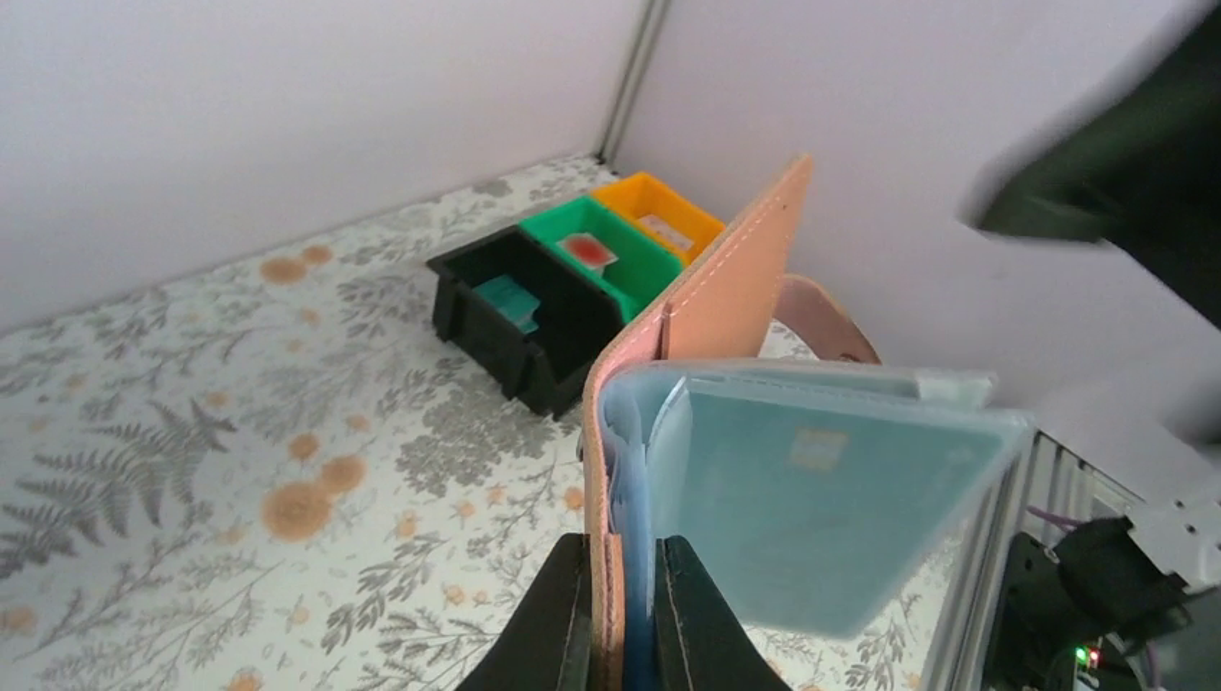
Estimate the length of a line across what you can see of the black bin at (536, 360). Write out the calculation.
Real size ≈ 12.9 cm
Opposite edges: (479, 362), (557, 258)
Apparent size = sqrt((557 - 479)^2 + (362 - 258)^2) = 130 px
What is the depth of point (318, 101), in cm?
56.4
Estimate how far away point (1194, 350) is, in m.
0.682
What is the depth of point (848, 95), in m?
0.778
